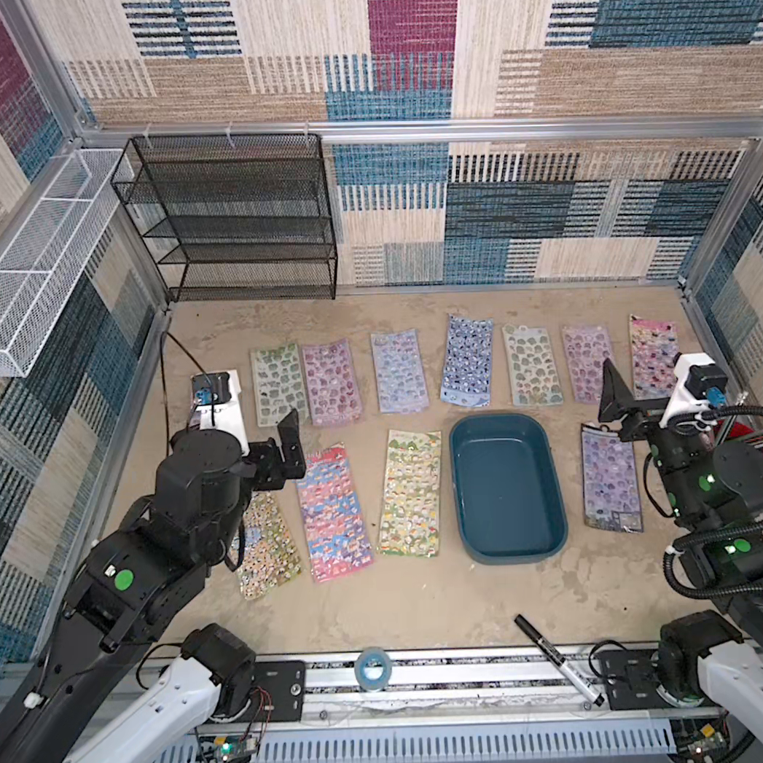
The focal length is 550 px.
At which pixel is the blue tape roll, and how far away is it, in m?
(372, 667), 0.780 m
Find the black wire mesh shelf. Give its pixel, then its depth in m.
(220, 215), 1.120 m
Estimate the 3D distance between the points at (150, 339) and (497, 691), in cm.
95.8
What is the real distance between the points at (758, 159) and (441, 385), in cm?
70.5
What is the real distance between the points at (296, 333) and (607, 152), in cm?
70.6
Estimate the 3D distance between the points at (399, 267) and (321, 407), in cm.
38.0
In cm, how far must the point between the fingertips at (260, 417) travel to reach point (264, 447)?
11.1
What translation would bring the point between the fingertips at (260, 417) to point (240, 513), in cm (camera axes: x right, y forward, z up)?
1.9, -14.6, -7.5
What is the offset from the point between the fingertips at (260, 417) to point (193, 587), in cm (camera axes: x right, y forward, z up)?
-0.1, -21.4, -11.8
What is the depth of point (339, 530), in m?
0.89
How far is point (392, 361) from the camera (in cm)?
109.9
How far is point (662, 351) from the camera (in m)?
1.11
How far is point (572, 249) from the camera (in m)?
1.21
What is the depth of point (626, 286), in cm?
126.3
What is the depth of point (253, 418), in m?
1.01
